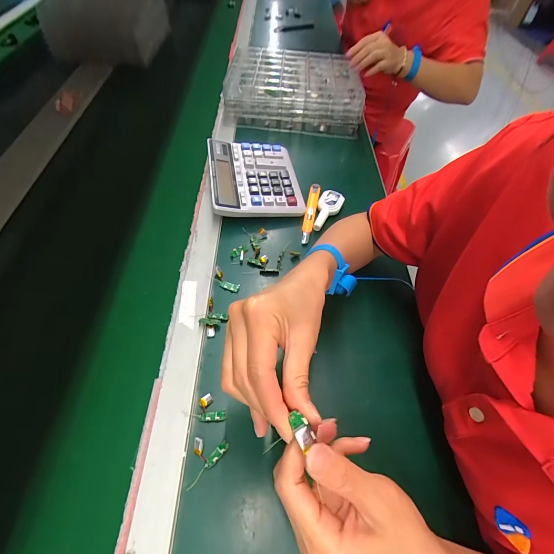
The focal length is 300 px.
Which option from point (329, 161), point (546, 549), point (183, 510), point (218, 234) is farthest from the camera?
point (329, 161)

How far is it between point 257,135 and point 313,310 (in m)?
0.56

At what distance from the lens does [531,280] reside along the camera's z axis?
204 millimetres

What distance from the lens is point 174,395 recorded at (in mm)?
345

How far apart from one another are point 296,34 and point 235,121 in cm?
63.8

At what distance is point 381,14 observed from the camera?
2.684ft

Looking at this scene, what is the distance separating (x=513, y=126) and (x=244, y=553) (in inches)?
17.26

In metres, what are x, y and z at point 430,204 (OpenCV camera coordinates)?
(0.155, -0.073, 0.305)

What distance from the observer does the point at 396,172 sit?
3.860ft

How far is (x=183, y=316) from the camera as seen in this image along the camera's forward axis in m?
0.40

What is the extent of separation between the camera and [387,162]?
44.98 inches

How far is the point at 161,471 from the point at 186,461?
27 millimetres

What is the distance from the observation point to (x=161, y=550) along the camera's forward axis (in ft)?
0.91

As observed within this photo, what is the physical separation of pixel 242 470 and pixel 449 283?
0.912ft

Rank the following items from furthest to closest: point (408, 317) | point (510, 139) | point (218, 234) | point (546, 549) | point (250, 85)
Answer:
point (250, 85), point (218, 234), point (408, 317), point (510, 139), point (546, 549)

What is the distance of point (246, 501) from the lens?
296mm

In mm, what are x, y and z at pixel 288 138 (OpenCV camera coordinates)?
(26, -302, 661)

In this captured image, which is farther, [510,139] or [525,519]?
[510,139]

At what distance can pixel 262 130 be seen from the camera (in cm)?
66.4

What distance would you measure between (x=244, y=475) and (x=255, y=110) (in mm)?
636

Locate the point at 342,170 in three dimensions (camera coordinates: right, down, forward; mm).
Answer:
(151, -246, 696)

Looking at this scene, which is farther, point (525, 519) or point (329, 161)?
point (329, 161)

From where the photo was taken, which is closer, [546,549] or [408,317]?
[546,549]
